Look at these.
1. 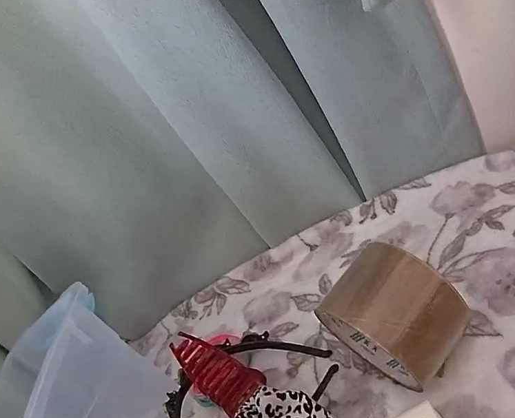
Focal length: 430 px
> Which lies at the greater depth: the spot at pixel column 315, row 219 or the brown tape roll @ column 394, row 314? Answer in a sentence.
I'd go with the spot at pixel column 315, row 219.
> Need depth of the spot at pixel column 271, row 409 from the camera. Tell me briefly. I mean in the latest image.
Somewhere near 25.0 cm.
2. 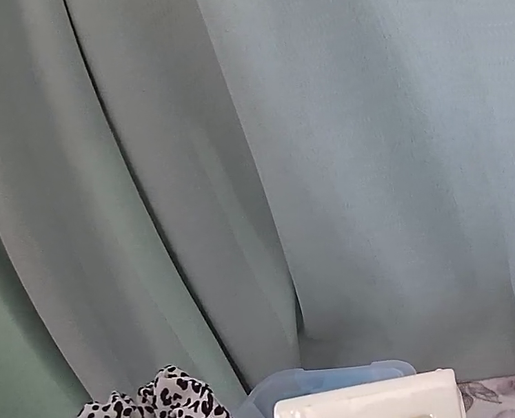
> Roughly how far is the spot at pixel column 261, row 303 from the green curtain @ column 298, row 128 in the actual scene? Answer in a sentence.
That's roughly 22.7 cm.
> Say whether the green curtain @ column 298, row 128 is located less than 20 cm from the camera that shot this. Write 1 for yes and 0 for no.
0
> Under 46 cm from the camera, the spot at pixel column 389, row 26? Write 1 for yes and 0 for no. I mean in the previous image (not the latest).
1
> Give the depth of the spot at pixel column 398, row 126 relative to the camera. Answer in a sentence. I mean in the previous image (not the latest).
It's about 36.6 cm away.
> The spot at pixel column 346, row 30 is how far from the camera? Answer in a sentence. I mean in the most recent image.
I'd estimate 35.1 cm.
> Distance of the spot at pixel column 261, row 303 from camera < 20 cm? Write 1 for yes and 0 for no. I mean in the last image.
0
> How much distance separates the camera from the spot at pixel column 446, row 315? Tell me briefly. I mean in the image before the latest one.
Somewhere near 21.3 cm.
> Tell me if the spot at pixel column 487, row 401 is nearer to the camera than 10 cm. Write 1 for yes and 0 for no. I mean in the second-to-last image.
0
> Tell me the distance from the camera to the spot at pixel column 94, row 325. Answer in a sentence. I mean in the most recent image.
I'd say 40.2 cm.
